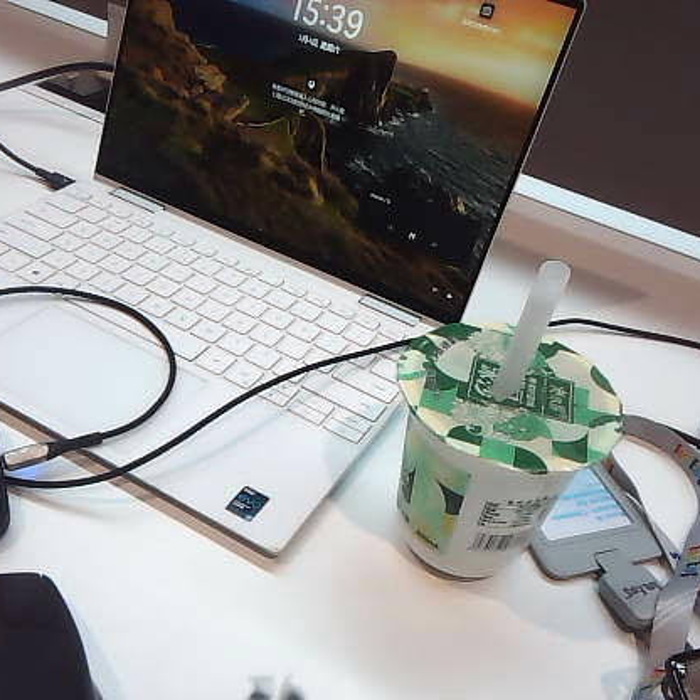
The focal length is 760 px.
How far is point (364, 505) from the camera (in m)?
0.38
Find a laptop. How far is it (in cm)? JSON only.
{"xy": [295, 194], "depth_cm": 50.9}
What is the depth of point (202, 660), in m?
0.31
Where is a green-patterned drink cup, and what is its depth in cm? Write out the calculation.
Position in the image: (490, 463)
Edge pixels: (404, 450), (609, 450)
Span in pixels = 609 - 404 = 205 px
Physical span ≈ 8.2 cm
Distance = focal length * physical span / span in pixels = 760 * 8.2 / 205 = 30.4 cm
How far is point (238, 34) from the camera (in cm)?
50.0
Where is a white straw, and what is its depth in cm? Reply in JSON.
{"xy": [554, 273], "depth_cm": 26.1}
